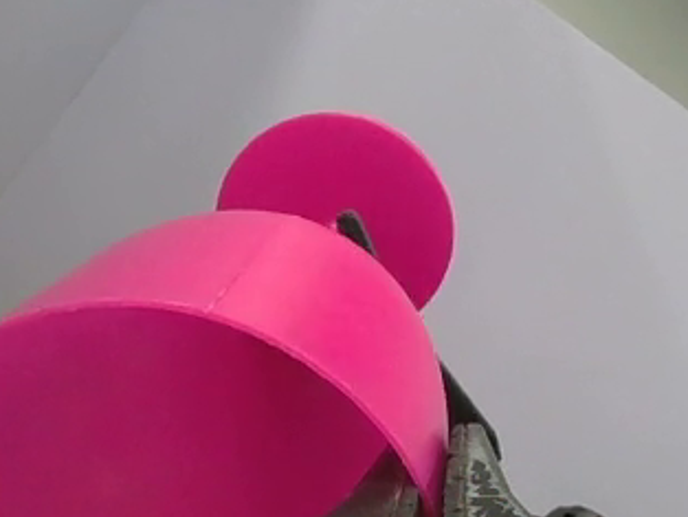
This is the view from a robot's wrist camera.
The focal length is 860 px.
Query: Give the 3D distance separating the spot at pixel (x=148, y=423) and the spot at pixel (x=552, y=82).
A) 446 millimeters
B) 833 millimeters
C) 1553 millimeters
Result: B
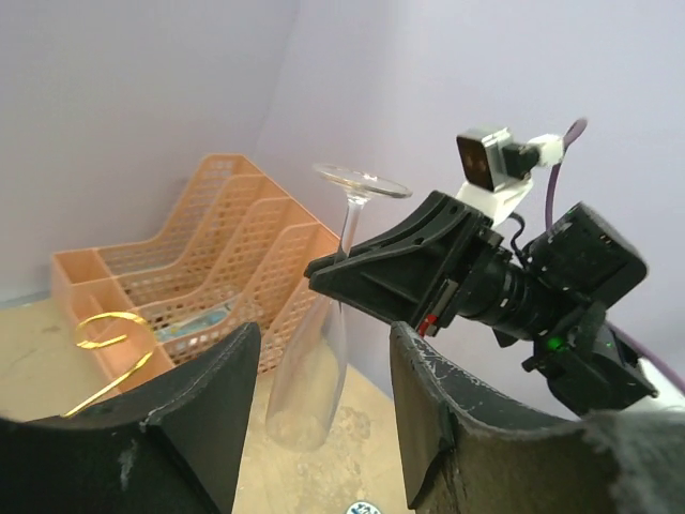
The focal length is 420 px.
Query: Give the 3D distance separating the spot at pixel (x=259, y=402) and the spot at pixel (x=381, y=402).
A) 120 millimeters
B) 246 millimeters
Result: B
